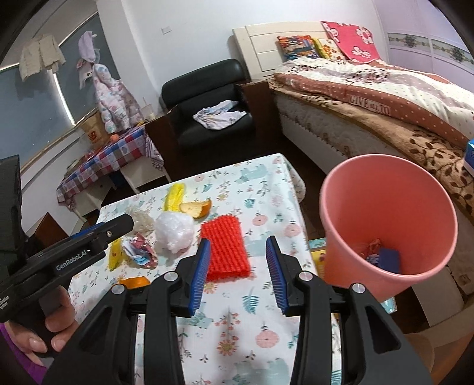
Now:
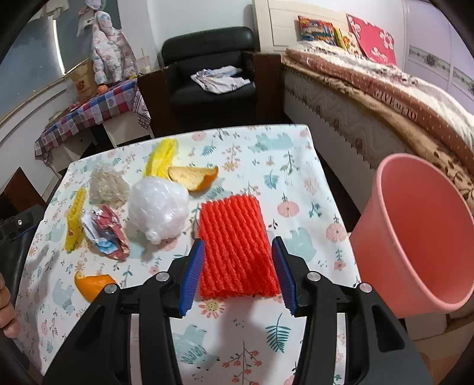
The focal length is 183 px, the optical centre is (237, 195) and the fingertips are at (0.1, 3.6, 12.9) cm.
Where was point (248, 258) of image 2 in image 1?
[228, 252]
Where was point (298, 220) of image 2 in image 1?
[266, 226]
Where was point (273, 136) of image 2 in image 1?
[252, 168]
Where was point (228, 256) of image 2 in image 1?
[216, 252]
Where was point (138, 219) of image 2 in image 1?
[162, 238]
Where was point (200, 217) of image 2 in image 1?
[200, 232]
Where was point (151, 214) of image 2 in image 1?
[170, 233]
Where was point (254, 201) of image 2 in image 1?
[234, 218]
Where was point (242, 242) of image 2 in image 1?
[224, 243]
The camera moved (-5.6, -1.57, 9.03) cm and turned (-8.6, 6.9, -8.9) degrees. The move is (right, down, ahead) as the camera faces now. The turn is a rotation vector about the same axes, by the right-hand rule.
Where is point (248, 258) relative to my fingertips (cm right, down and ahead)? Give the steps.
In image 1: (228, 252)
Lens distortion: small
Without the rotation = (228, 252) rotated by (8.6, -6.9, 8.9) degrees = (200, 220)
Shift in x = 200 - 248 = -48 px
Pixels from centre = 200 - 237 = -37 px
Depth = (focal length * move right - pixels from centre * move ahead) / shift = (183 * (-5.6) - (-37) * 9.03) / (-48) = (-1024.8 - (-334.11)) / (-48) = -690.69 / (-48) = 14.4 cm
Right of the camera ≈ 0.9 cm
Down from the camera ≈ 5.2 cm
Offset = (right, down, depth) - fingertips = (0.9, 5.2, 14.4) - (0.1, 3.6, 12.9) = (0.8, 1.6, 1.5) cm
Between the fingers? no
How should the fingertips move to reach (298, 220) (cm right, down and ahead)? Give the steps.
In image 1: (266, 226)
Lens distortion: small
Without the rotation = (266, 226) rotated by (8.6, -6.9, 8.9) degrees = (241, 200)
Shift in x = 241 - 298 = -57 px
Pixels from centre = 241 - 237 = 4 px
Depth = (focal length * move right - pixels from centre * move ahead) / shift = (183 * (-5.6) - 4 * 9.03) / (-57) = (-1024.8 - 36.12) / (-57) = -1060.92 / (-57) = 18.6 cm
Right of the camera ≈ 6.4 cm
Down from the camera ≈ 2.6 cm
Offset = (right, down, depth) - fingertips = (6.4, 2.6, 18.6) - (0.1, 3.6, 12.9) = (6.3, -1.0, 5.7) cm
Between the fingers? no
